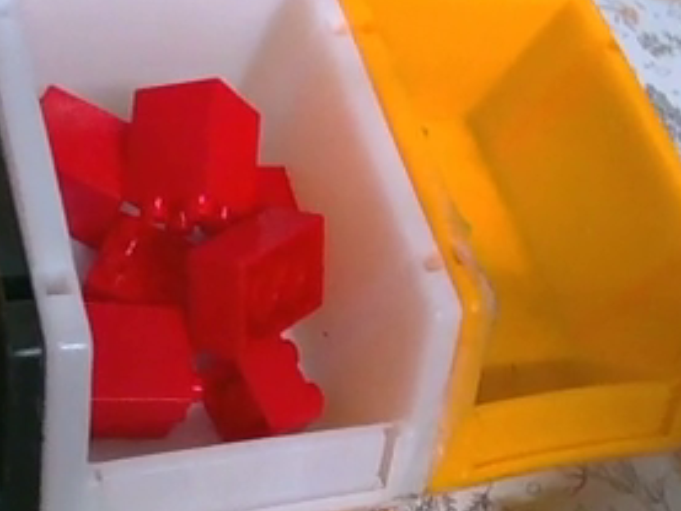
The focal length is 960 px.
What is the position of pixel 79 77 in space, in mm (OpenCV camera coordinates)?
(-91, -62, 329)

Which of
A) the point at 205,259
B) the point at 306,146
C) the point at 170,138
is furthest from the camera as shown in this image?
the point at 306,146

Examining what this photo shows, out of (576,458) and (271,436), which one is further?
(576,458)

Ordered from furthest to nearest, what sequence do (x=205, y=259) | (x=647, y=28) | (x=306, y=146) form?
(x=647, y=28), (x=306, y=146), (x=205, y=259)

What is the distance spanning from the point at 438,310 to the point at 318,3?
11.5cm

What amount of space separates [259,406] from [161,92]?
106 mm

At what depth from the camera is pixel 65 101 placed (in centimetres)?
31.2

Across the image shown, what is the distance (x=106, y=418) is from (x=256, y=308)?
0.182ft

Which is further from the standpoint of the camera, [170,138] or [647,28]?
[647,28]

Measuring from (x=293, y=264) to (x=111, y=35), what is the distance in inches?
3.95

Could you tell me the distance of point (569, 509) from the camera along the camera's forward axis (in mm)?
361

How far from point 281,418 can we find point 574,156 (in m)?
0.18

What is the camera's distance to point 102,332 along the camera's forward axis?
10.76 inches

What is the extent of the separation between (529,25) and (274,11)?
0.12 metres

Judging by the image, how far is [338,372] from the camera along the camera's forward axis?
318 mm

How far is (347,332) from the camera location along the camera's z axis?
31.4cm

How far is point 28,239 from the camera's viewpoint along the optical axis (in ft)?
0.75

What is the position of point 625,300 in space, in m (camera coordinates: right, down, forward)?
(0.105, 0.018, 0.377)

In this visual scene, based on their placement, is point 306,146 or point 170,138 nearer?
point 170,138

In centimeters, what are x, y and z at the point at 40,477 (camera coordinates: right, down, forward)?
(-7.4, 5.5, 22.7)

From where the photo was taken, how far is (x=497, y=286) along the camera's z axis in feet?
1.32

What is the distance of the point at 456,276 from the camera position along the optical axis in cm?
28.4

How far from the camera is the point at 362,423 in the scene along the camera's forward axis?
0.31 m
